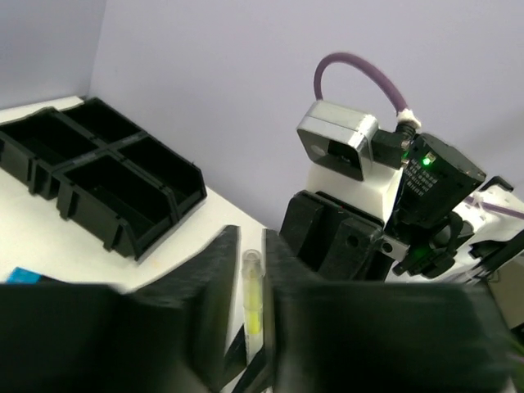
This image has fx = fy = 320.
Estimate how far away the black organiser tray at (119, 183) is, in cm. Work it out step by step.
Real size ≈ 32.2 cm
Edge pixels: (25, 117), (174, 224)
Size in the image = √((174 − 25)² + (224 − 117)²) = 183 px
Depth = focal length × real size / size in the image = 320 × 32.2 / 183 = 56.3 cm
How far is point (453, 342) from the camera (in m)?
0.03
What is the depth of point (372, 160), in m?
0.19
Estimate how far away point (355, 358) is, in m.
0.03
